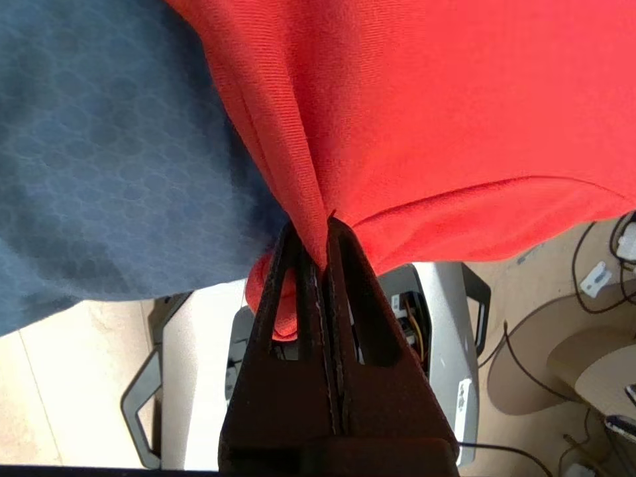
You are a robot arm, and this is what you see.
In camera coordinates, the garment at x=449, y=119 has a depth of 149 millimetres.
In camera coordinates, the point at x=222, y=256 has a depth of 157 millimetres.
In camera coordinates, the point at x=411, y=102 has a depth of 137 millimetres.
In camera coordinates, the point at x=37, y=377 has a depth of 697 millimetres.
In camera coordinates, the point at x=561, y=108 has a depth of 171 millimetres.
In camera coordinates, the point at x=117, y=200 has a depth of 125 millimetres.
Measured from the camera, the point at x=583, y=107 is 176 millimetres away.
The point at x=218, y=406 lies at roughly 569 millimetres from the camera.
